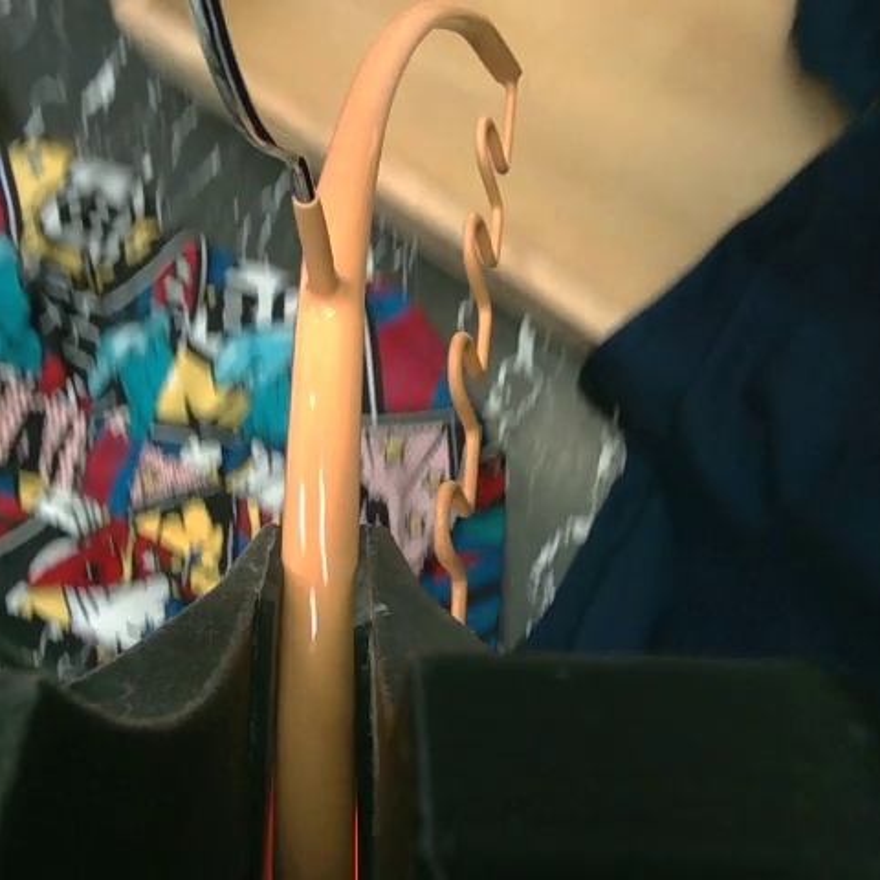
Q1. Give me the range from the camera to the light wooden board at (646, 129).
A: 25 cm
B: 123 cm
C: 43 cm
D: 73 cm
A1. C

